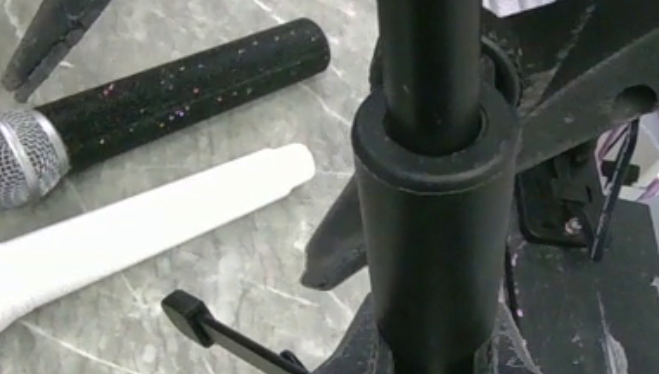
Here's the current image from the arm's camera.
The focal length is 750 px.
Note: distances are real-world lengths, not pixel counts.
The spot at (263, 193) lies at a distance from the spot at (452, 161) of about 381 mm.
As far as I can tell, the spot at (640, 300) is 490 mm from the camera.
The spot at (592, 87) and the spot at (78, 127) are 346 mm apart.
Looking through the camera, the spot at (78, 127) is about 430 mm away.
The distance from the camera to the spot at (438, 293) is 91 mm.
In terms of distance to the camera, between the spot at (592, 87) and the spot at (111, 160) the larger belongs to the spot at (111, 160).
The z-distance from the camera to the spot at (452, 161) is 79 mm.
